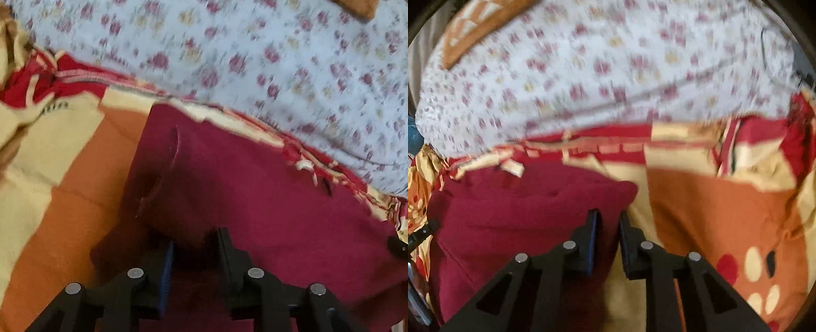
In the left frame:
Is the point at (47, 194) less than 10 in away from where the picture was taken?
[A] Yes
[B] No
A
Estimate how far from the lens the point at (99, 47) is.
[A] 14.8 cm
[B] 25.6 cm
B
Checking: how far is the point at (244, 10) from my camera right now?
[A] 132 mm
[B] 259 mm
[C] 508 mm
B
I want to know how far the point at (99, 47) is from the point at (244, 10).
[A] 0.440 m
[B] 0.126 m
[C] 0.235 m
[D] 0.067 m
C
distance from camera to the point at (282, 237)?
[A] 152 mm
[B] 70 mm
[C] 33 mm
A
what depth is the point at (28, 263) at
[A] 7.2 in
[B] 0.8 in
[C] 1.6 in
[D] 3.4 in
D
